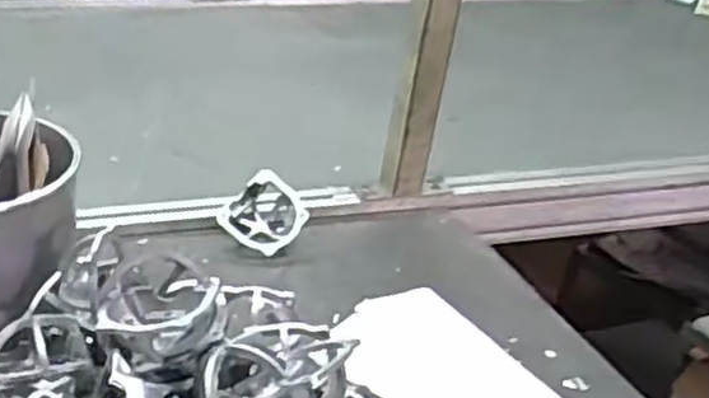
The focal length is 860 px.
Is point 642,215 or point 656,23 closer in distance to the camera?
point 642,215

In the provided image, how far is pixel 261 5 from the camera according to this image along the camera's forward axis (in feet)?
5.954

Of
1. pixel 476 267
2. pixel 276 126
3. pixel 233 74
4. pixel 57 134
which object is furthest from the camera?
pixel 233 74

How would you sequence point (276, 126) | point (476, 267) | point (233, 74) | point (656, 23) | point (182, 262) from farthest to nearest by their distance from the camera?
point (656, 23), point (233, 74), point (276, 126), point (476, 267), point (182, 262)

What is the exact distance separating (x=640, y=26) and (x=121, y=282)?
5.598 ft

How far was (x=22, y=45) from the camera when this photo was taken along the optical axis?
4.704ft

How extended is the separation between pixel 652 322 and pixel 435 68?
2.799 feet

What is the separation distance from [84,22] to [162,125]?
45.5 cm

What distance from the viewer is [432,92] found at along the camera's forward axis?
3.290 ft

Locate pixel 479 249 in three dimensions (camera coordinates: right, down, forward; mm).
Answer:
(136, 59, 986)

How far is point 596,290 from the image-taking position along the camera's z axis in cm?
166.9

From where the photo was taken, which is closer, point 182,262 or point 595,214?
point 182,262

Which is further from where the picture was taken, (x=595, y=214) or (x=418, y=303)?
(x=595, y=214)

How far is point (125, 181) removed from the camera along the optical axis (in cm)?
106.9

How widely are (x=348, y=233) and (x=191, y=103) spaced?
1.500ft

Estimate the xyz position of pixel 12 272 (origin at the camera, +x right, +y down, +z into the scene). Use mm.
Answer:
(-275, 58, 654)

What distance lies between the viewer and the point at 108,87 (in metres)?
1.349

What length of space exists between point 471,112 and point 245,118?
1.262ft

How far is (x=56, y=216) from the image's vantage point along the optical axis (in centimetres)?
67.6

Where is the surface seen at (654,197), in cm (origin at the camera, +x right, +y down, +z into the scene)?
(42.6, 0.3, 132.0)

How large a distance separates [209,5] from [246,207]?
0.900m

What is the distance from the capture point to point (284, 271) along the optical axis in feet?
2.946

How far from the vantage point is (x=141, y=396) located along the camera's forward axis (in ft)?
1.861
